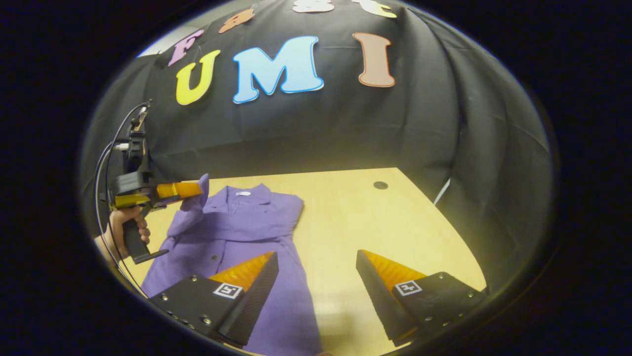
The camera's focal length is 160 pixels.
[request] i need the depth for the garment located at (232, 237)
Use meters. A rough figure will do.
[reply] Approx. 0.32 m
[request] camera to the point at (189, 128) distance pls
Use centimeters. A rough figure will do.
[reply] Approx. 53 cm
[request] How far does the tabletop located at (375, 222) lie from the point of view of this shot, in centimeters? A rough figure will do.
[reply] Approx. 38 cm
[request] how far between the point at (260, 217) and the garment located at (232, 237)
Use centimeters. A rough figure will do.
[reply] Approx. 10 cm
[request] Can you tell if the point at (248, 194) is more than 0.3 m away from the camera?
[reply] Yes
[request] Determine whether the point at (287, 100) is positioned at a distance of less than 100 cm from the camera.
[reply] Yes
